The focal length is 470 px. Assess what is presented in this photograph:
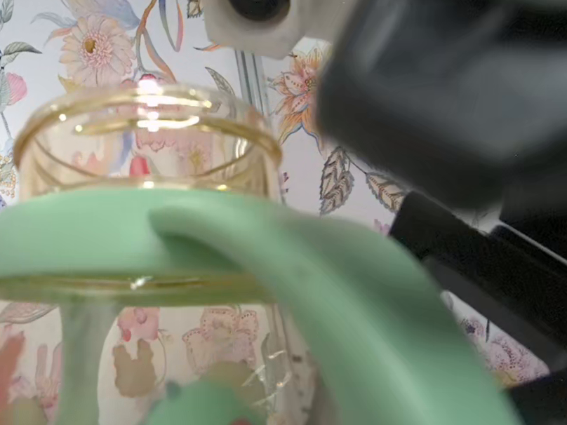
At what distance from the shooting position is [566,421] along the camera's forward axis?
0.12 m

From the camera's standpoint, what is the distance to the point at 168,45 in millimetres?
851

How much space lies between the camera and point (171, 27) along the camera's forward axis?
2.839 ft

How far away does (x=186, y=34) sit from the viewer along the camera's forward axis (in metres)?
0.89

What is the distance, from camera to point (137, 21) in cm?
80.3

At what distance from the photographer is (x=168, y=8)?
0.87 meters

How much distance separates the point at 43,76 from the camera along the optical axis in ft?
2.10
